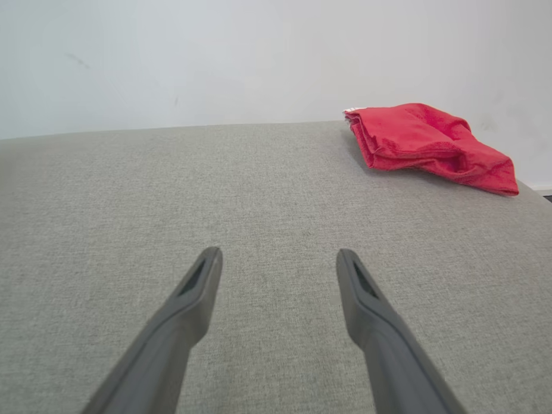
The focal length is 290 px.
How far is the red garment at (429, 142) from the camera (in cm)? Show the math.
Actual span ≈ 15.9 cm
Edge pixels: (350, 126), (510, 159)
Span in the image = √((510 - 350)² + (159 - 126)²) = 163 px
Depth = focal length × actual span / span in the image = 290 × 15.9 / 163 = 28.3 cm
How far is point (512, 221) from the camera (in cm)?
25.2
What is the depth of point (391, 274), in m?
0.20
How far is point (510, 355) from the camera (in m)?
0.16
